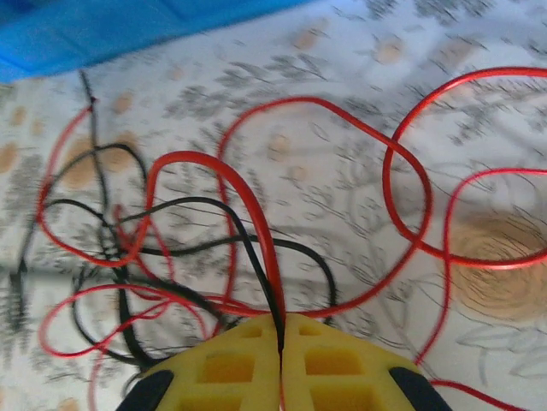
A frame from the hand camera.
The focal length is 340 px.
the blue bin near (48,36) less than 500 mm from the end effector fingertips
yep
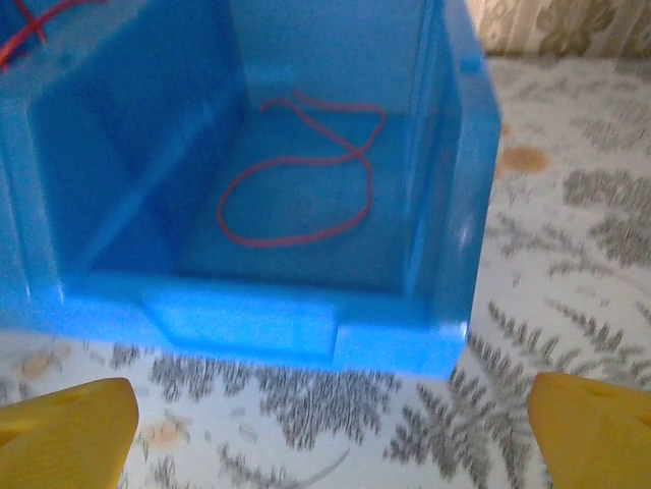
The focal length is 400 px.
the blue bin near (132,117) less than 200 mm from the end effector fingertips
yep
